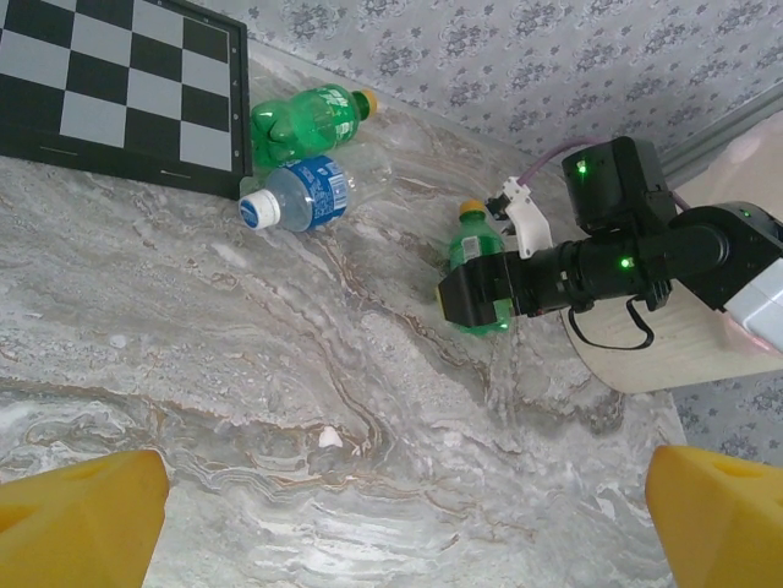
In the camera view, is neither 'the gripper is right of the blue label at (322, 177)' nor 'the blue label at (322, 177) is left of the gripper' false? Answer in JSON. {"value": "yes"}
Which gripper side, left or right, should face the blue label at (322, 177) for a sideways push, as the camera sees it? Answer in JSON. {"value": "left"}
